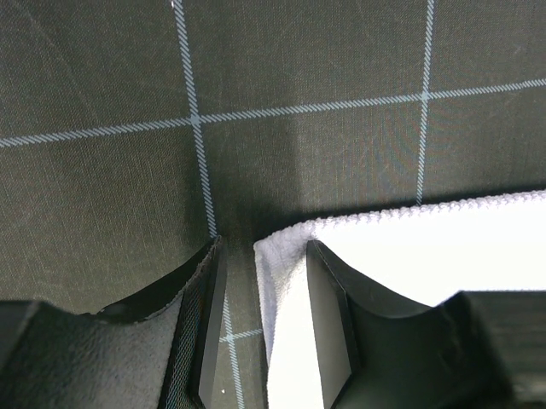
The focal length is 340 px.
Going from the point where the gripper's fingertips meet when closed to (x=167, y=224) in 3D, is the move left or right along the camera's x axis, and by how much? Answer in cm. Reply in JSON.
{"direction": "left", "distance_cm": 4.3}

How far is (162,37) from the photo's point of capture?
123 millimetres

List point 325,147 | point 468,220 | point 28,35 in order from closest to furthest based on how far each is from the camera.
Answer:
point 28,35 < point 325,147 < point 468,220

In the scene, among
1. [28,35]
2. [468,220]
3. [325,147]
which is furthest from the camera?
[468,220]

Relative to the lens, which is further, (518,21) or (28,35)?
(518,21)

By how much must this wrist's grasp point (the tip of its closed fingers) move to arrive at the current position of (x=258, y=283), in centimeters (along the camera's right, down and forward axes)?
(-0.4, 1.9, 1.3)

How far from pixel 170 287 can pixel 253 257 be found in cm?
7.2

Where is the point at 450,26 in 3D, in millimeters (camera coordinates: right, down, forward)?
(78, -79, 146)

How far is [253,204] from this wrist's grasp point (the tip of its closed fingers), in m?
0.02

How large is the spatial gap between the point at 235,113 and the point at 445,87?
0.10 m

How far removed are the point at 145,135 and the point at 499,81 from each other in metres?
0.17

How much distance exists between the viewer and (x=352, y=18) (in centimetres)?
13.5

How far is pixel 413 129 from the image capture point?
15.7 centimetres

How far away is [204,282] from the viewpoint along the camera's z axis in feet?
0.32

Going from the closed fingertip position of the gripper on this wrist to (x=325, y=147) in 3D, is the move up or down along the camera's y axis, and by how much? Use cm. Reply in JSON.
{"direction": "up", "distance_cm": 4.4}

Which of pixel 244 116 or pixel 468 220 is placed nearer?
pixel 244 116

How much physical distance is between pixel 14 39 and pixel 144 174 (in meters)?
0.06

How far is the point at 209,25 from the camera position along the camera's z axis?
0.12 metres

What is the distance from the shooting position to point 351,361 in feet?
0.23

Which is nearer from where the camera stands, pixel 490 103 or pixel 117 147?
pixel 117 147

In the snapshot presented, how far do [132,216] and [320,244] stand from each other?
0.258 feet

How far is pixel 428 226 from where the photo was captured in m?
0.17

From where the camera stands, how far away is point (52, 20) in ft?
0.37

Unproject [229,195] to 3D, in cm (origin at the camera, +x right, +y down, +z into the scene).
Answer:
(-1.9, -0.5, 14.7)

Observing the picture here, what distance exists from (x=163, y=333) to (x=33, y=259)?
0.11 meters

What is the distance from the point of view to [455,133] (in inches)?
6.41

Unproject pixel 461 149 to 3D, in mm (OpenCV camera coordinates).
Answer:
(94, -28, 166)
